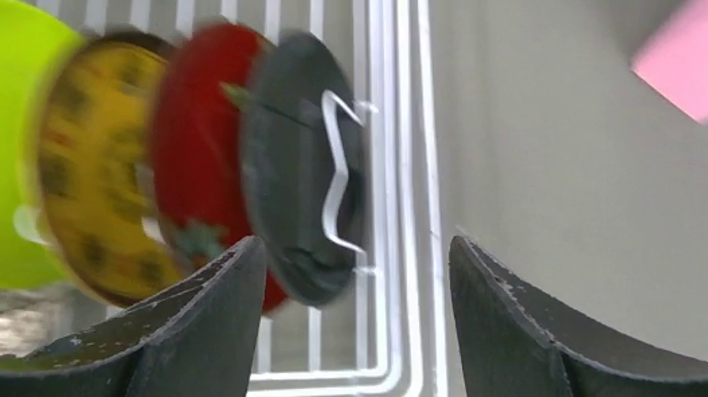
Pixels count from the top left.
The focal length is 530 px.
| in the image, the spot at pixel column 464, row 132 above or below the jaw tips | Above. |
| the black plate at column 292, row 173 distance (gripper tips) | 12 cm. |
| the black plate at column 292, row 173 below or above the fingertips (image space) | Above. |
